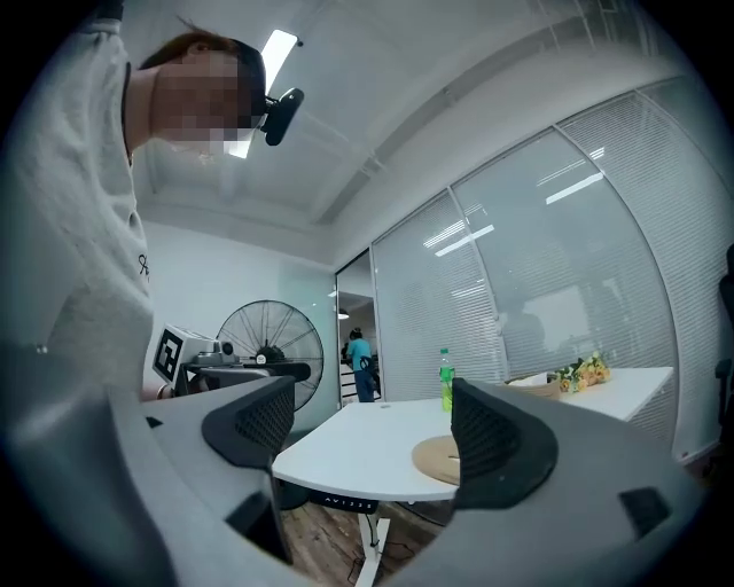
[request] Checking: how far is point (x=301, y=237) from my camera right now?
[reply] 2505mm.
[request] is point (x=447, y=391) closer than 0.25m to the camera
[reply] Nope.
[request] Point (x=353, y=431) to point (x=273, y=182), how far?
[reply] 2937mm.
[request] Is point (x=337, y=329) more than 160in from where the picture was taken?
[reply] Nope.
